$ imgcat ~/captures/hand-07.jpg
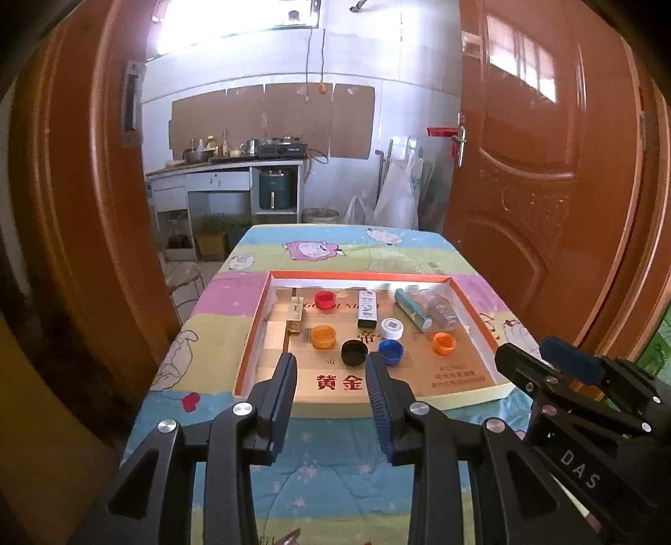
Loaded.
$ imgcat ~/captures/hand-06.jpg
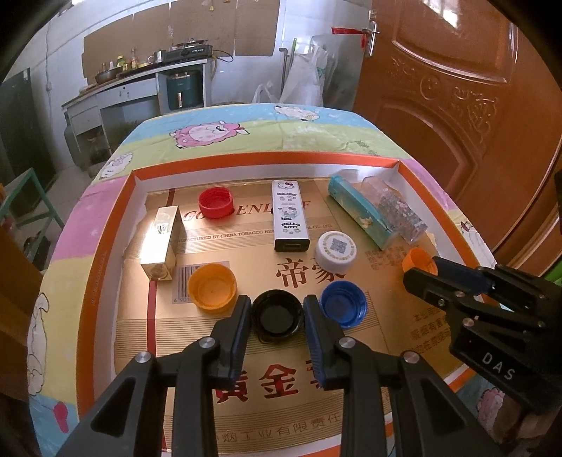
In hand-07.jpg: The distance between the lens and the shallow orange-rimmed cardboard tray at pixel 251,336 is 27.9 cm.
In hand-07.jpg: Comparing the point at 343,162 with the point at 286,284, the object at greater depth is the point at 343,162.
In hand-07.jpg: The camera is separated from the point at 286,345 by 30.1 cm.
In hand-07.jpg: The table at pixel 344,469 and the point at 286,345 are 16.1 cm apart.
